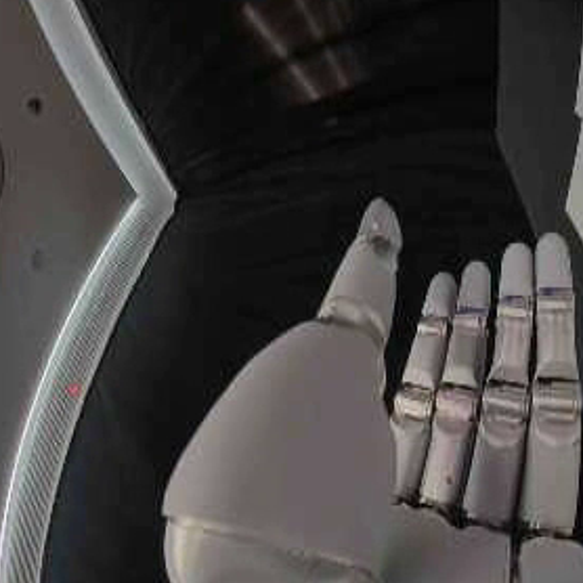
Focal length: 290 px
> What depth does the camera see point (131, 292) at? Report lengths in feet. A rough figure will do.
5 feet
> Give me the depth of point (108, 389). Report lengths in feet. A rough figure will do.
4 feet
> Which has the larger distance to the camera, point (376, 24) or point (156, 89)?
point (156, 89)
> At what distance from the camera does point (395, 97) appear? Report lengths in feet. A rough figure will do.
4 feet
> Need the farther of point (277, 198) and point (202, 208) from the camera.
point (202, 208)
> Estimate the distance that separates point (156, 89) and point (108, 389). Report lengths in feet. A rough figure will do.
4 feet
